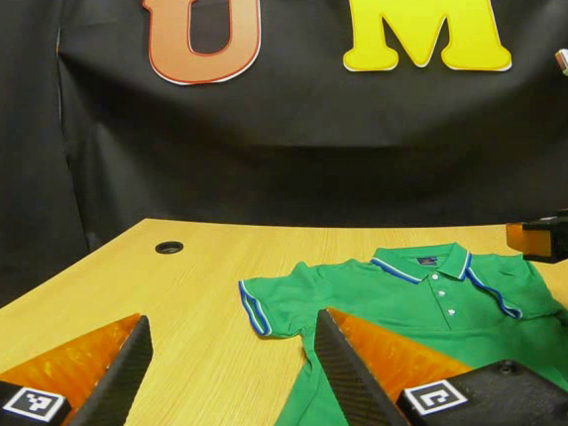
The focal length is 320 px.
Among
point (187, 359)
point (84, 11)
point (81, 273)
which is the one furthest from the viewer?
point (84, 11)

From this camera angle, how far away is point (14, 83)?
0.48 metres

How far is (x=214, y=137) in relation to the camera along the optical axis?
0.64 m

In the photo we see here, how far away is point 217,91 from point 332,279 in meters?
0.47

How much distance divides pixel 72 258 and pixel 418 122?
918 mm

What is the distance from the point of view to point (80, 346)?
0.318ft

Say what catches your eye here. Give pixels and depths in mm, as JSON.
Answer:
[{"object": "wooden table", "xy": [188, 395], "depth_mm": 254}, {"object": "green polo shirt", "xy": [446, 306], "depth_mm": 368}]

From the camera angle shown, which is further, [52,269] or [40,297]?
[52,269]

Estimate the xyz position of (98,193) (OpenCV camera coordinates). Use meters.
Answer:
(-0.481, -0.047, 0.728)

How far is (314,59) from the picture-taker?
56.0 cm

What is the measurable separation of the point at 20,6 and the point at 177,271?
817 mm

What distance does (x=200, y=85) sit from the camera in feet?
1.96

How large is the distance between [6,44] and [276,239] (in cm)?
80.5

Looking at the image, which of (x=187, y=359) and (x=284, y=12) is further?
(x=284, y=12)

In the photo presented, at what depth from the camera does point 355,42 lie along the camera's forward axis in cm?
52.5

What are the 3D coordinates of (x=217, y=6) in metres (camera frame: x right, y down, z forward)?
(-0.125, -0.505, 0.540)

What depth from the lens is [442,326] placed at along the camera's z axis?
0.33m

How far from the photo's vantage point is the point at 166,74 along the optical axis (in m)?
0.59
